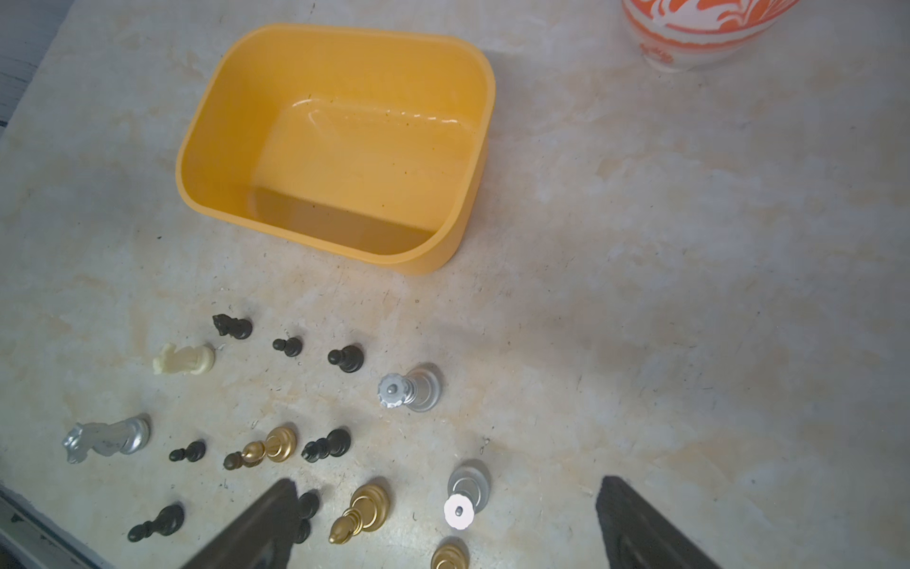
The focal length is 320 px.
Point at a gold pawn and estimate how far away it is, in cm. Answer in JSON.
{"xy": [365, 516], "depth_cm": 22.0}
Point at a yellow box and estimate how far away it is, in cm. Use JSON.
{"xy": [333, 151], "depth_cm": 30.7}
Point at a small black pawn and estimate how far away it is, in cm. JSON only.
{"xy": [166, 524], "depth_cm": 25.9}
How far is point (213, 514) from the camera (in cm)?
26.4
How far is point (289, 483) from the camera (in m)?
0.090
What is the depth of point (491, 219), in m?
0.264
